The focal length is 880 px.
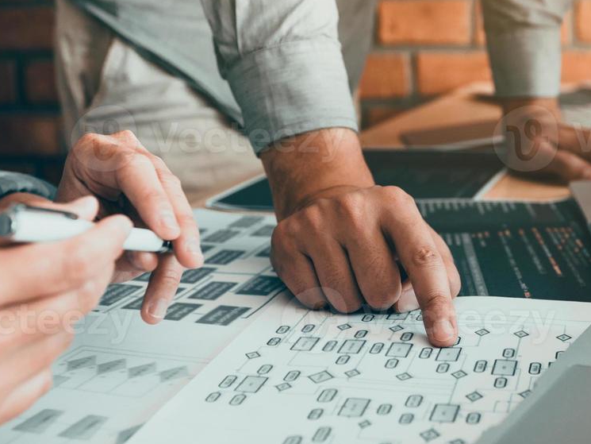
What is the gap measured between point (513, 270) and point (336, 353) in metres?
0.20

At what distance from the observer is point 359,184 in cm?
69

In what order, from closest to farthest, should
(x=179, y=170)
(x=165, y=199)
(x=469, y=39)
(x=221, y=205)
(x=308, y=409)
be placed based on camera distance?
(x=308, y=409) → (x=165, y=199) → (x=221, y=205) → (x=179, y=170) → (x=469, y=39)

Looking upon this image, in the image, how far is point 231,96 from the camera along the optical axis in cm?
116

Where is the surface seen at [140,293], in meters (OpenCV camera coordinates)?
(-0.11, 0.05, 0.65)

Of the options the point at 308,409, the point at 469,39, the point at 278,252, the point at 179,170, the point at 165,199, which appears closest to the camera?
the point at 308,409

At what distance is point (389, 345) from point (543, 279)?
0.16 m

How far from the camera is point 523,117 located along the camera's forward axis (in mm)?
1099

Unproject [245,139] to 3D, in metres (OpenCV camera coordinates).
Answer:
(-0.06, -0.11, 1.16)

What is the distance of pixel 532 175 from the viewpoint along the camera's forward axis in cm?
99

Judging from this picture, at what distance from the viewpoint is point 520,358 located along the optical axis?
498mm

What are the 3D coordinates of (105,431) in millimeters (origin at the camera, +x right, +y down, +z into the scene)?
(-94, 103, 454)

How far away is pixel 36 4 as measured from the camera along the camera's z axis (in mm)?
1851

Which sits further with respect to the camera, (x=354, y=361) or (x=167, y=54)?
(x=167, y=54)

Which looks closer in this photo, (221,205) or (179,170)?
(221,205)

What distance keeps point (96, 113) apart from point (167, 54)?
4.6 inches

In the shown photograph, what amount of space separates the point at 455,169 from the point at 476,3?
0.76 m

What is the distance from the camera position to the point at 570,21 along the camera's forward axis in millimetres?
1671

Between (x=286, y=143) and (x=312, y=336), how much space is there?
0.79 feet

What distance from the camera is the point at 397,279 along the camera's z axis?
23.0 inches

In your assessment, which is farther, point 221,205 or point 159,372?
point 221,205

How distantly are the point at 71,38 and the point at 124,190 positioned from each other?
0.70 meters

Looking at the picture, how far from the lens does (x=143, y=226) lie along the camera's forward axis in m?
0.58
